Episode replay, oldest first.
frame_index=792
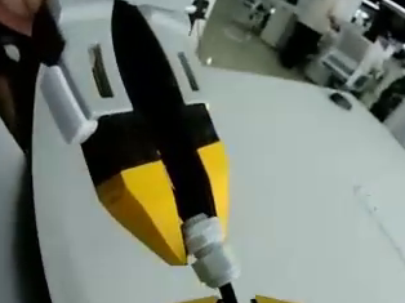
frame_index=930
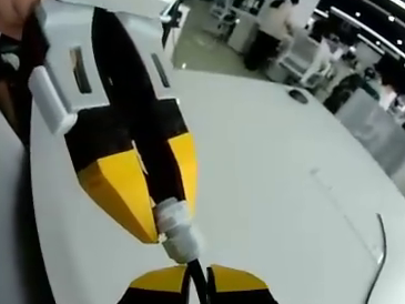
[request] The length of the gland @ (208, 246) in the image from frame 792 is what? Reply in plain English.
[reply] Maybe 0.032m.
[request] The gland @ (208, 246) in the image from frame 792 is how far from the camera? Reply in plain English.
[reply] Depth: 0.111m.
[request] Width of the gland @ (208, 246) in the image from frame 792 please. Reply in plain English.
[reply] I'd estimate 0.017m.
